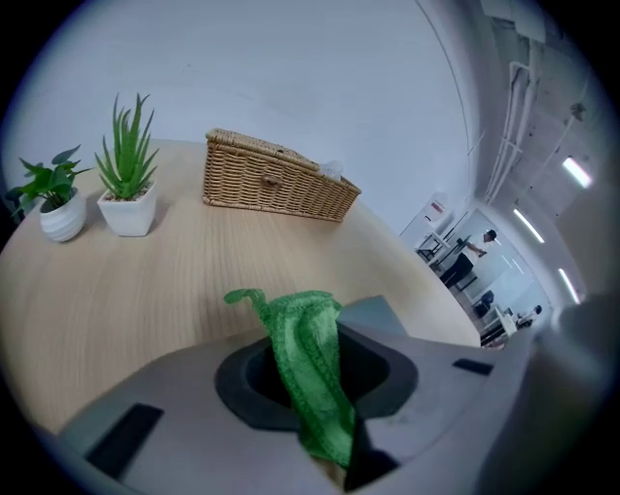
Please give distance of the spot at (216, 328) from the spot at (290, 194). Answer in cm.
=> 22.4 centimetres
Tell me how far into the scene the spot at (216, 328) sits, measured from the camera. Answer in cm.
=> 9.7 centimetres
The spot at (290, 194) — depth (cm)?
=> 25.0 centimetres
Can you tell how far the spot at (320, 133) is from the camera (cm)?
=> 62.9 centimetres
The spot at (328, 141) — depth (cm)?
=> 67.2 centimetres
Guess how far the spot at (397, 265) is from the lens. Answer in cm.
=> 33.1 centimetres
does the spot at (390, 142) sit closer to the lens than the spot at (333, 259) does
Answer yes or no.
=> no
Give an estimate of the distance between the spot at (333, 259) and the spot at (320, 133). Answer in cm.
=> 71.6 centimetres
